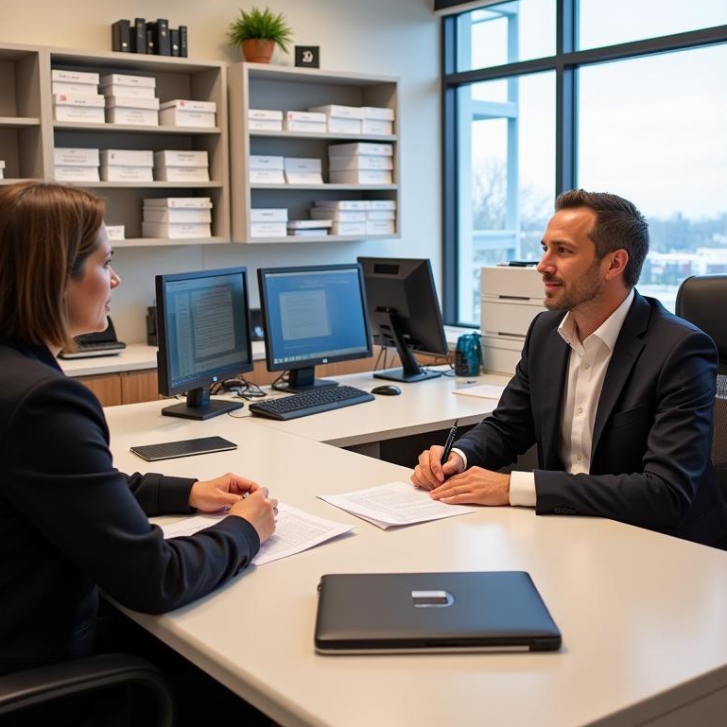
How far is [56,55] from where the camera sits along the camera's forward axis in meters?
4.07

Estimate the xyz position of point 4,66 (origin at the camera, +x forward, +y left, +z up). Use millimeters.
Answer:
(4225, 1591, 1314)

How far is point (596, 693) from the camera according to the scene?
1205 millimetres

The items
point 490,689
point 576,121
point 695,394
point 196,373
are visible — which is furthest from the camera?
point 576,121

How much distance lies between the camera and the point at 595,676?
1250mm

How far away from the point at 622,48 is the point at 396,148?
4.15ft

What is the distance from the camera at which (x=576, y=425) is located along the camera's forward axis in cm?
228

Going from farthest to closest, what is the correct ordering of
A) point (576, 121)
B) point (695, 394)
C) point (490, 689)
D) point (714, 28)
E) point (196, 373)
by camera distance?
point (576, 121) > point (714, 28) > point (196, 373) > point (695, 394) > point (490, 689)

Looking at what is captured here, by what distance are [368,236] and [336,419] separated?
94.2 inches

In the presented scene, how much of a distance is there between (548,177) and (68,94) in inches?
101

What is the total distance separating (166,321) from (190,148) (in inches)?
90.0

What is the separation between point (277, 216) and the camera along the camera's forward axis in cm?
482

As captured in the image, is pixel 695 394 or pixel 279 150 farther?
pixel 279 150

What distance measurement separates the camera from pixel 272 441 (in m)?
2.61

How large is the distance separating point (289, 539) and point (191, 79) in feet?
11.6

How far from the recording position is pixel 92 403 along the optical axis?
1413 millimetres

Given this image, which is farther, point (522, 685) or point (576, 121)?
point (576, 121)

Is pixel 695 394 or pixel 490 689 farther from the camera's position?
pixel 695 394

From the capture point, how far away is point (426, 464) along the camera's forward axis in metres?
2.15

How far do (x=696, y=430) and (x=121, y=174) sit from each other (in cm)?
307

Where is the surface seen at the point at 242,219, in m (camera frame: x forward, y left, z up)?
(4.62, 0.58, 0.69)

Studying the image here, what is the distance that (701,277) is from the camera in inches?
98.9

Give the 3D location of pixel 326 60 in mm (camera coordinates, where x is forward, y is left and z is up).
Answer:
(5268, 202, 1665)
